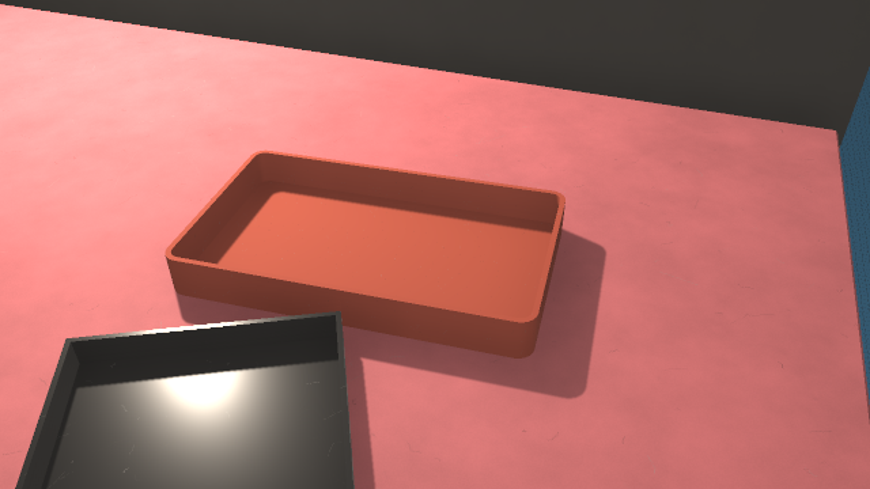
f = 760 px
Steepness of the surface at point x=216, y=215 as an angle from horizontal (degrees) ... 90°
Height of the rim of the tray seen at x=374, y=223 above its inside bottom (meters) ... 0.025m
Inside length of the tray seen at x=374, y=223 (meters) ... 0.229m
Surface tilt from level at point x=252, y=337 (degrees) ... 90°
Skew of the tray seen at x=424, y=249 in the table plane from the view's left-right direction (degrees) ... 15°
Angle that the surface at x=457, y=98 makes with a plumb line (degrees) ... 90°
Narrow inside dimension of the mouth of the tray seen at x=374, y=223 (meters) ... 0.131m
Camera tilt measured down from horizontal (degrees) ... 37°
